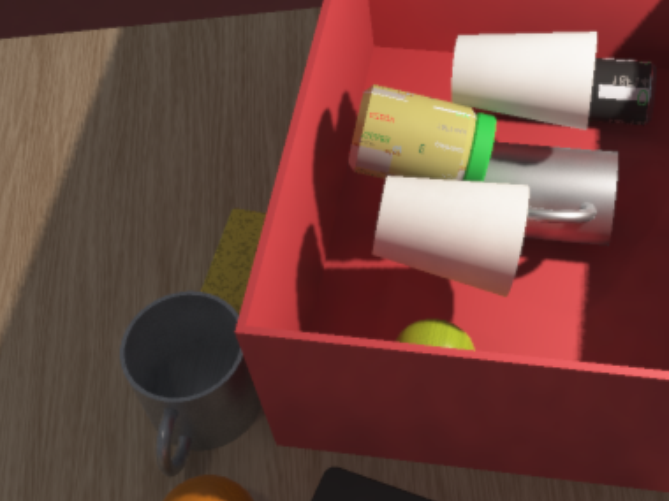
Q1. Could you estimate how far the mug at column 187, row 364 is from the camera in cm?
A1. 91.4 cm

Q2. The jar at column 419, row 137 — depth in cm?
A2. 83.7 cm

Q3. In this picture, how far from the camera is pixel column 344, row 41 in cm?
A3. 94.2 cm

